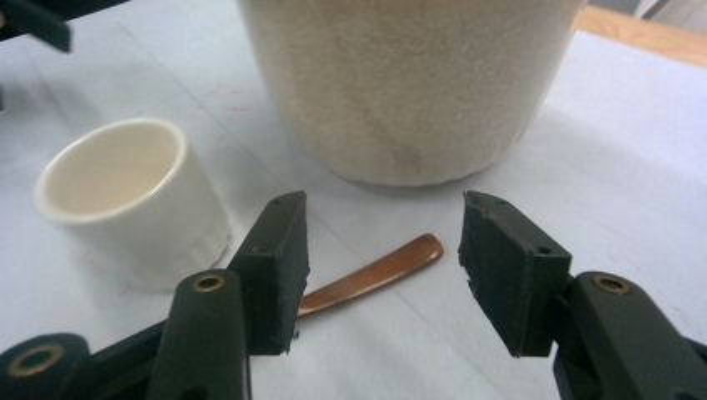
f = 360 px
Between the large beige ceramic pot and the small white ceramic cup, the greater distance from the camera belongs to the small white ceramic cup.
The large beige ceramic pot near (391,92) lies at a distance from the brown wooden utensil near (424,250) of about 3.3 inches.
